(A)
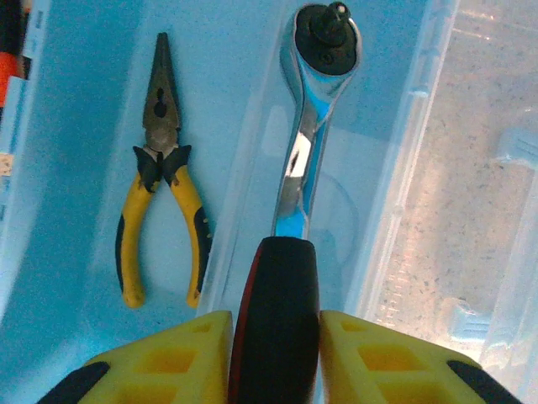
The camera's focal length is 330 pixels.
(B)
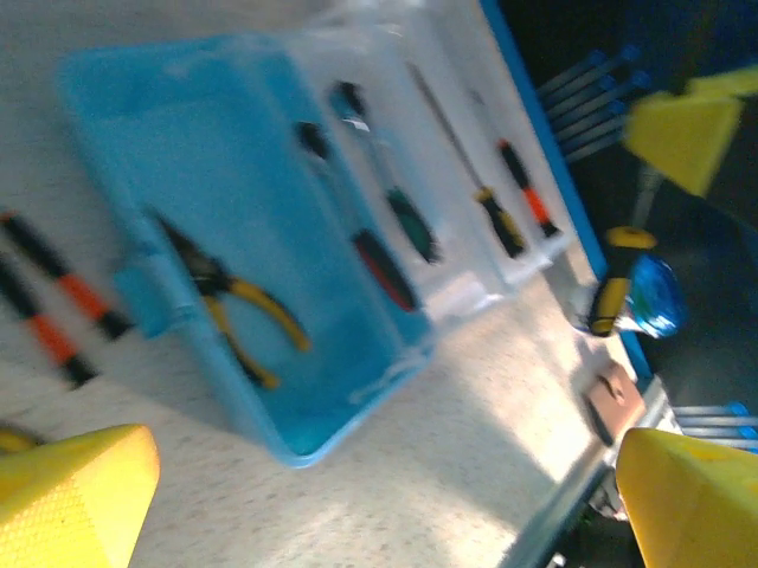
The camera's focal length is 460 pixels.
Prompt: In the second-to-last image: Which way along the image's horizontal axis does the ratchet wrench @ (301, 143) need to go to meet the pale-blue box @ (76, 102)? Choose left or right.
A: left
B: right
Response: A

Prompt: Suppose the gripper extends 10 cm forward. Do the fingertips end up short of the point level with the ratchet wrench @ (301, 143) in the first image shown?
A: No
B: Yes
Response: A

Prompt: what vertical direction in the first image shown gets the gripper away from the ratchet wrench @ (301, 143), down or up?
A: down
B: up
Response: A

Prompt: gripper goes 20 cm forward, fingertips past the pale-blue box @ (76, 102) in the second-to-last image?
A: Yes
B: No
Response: A

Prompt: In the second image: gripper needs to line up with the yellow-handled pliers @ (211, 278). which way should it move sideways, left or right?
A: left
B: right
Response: A

